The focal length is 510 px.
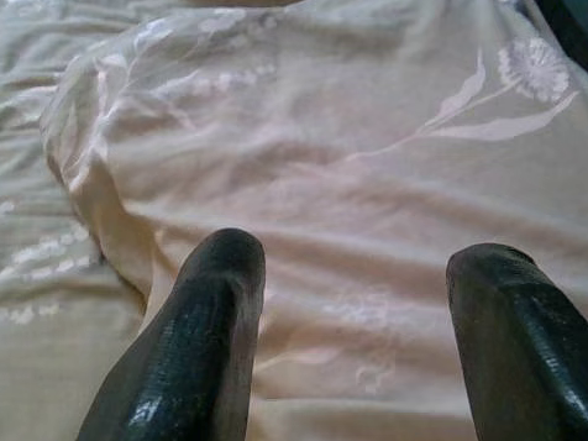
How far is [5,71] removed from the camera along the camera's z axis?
48.9 cm

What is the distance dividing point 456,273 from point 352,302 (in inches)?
6.38

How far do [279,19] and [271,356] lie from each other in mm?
266

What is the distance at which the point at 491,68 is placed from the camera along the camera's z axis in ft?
1.197

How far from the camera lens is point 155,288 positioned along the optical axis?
32.2 cm

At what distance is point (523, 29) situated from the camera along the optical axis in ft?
1.293

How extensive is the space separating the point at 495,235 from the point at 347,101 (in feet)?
0.451

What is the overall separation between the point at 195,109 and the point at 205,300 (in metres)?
0.290

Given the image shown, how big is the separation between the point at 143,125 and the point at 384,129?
161mm

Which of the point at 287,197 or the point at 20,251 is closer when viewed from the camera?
the point at 287,197

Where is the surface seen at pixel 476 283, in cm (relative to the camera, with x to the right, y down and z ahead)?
(3.3, 1.1, 8.8)

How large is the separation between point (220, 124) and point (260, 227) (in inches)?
3.49

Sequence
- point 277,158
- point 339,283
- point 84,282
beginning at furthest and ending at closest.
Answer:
point 84,282, point 277,158, point 339,283

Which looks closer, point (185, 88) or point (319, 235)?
point (319, 235)

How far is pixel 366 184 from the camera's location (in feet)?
0.999

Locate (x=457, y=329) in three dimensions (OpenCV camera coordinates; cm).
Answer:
(3.4, 2.3, 10.2)

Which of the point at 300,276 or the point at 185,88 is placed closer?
the point at 300,276

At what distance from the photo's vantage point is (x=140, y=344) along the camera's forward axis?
0.067 meters

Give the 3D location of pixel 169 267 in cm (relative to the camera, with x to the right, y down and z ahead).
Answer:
(-7.3, 2.8, 29.7)

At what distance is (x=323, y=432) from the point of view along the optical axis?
0.731 feet

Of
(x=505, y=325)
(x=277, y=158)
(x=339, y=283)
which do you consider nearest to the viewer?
(x=505, y=325)

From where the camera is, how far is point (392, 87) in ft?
1.167

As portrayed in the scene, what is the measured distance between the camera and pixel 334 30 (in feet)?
1.268
